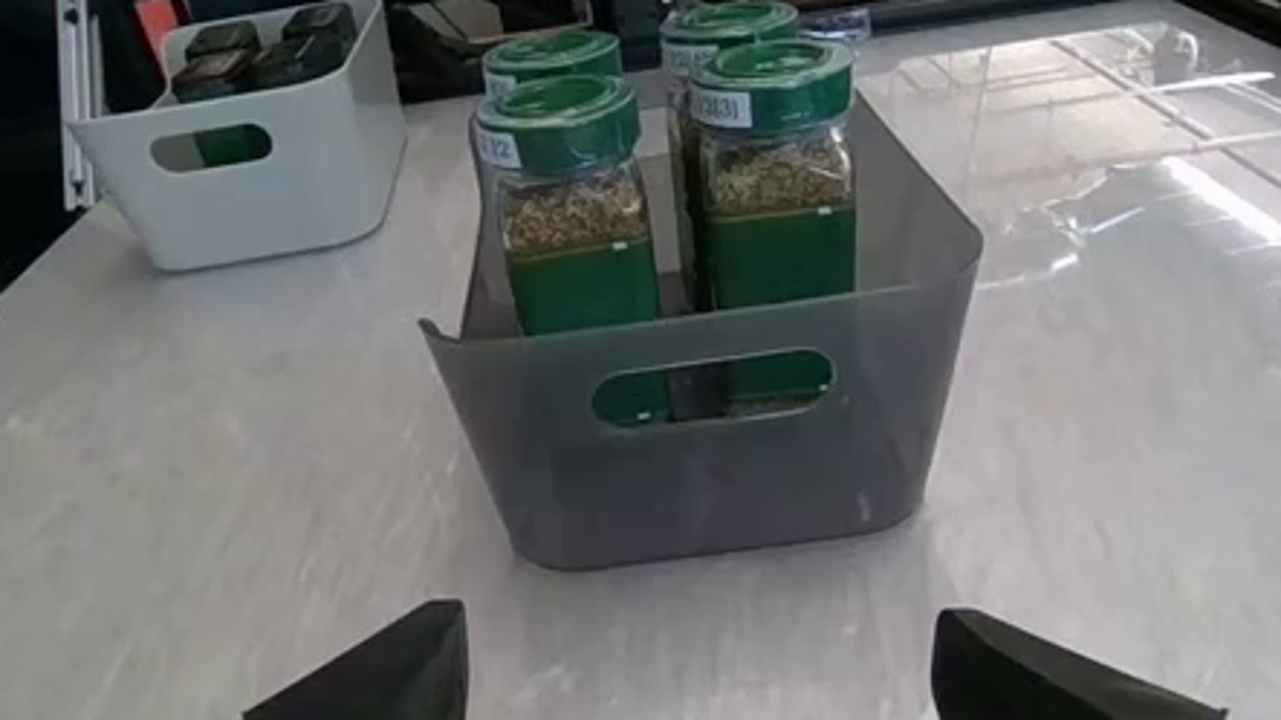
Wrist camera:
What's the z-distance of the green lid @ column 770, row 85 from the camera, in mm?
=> 248 mm.
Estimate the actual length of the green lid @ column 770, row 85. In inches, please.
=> 1.7 in.
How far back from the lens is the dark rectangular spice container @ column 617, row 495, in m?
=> 0.254 m.
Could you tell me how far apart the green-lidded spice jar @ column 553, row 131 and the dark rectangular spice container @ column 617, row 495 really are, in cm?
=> 9.8 cm.
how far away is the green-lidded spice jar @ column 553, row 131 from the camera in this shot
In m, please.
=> 0.247 m.
